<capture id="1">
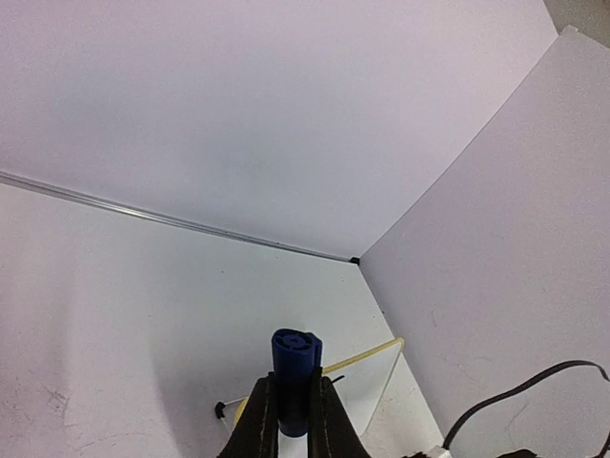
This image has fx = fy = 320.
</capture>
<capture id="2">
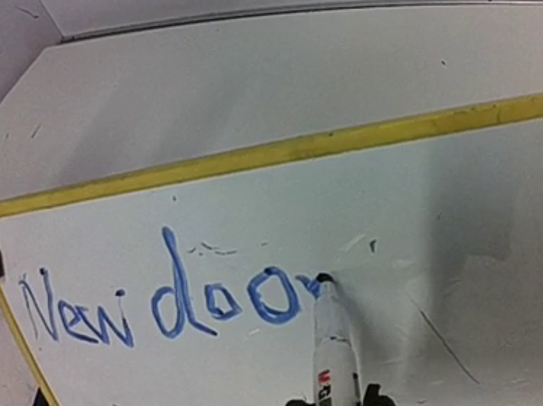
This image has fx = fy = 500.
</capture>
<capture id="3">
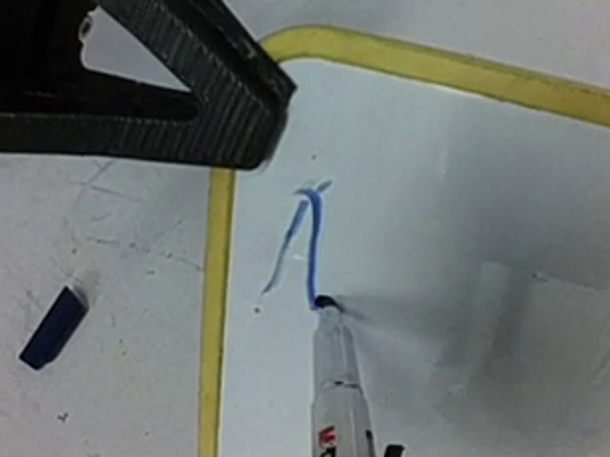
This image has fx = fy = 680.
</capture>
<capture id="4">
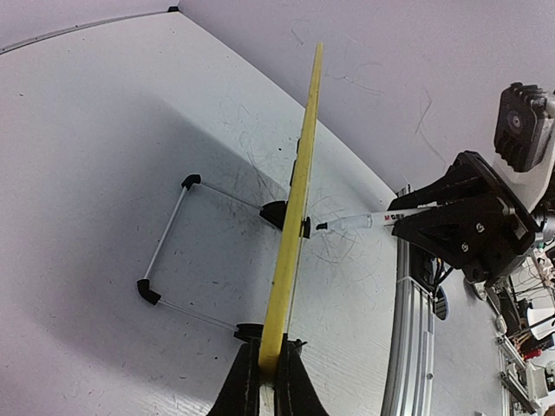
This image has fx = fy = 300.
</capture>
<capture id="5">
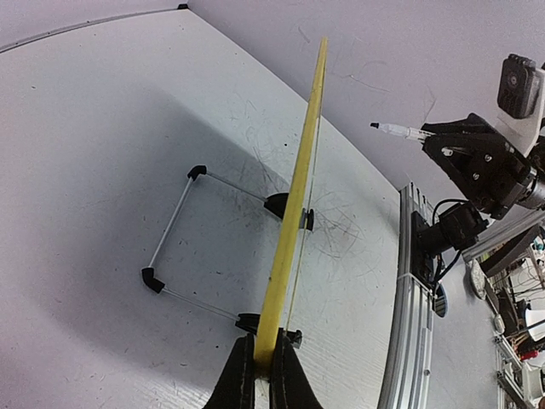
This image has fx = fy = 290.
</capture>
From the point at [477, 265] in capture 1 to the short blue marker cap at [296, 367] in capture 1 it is 30.6 inches.
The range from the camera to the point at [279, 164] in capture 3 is 5.3 inches.
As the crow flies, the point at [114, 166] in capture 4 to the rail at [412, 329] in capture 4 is 19.2 inches.
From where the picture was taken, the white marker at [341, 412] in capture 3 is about 4.3 inches away.
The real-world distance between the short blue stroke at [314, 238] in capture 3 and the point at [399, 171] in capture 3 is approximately 0.9 inches.
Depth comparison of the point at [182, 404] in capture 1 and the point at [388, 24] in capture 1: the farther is the point at [388, 24] in capture 1.
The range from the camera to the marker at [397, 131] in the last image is 8.7 inches.
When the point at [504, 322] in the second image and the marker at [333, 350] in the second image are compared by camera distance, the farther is the point at [504, 322] in the second image.
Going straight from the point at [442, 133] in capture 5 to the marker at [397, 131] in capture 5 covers 1.7 inches.
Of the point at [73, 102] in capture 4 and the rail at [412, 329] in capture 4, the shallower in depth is the point at [73, 102] in capture 4.
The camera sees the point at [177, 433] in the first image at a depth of 13.8 inches.
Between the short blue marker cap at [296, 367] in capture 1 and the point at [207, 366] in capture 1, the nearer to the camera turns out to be the short blue marker cap at [296, 367] in capture 1.
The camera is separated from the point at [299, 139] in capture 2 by 5.2 inches.
